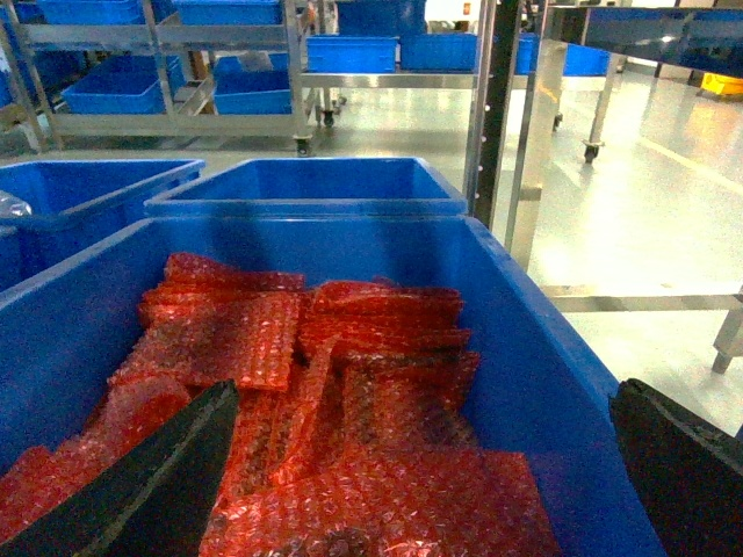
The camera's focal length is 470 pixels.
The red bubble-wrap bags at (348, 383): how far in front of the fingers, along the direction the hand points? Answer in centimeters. 20.7 centimeters
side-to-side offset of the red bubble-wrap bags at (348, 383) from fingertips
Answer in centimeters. 3.7 centimeters to the left
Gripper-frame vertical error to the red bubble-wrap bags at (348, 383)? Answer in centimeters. 18.1 centimeters down
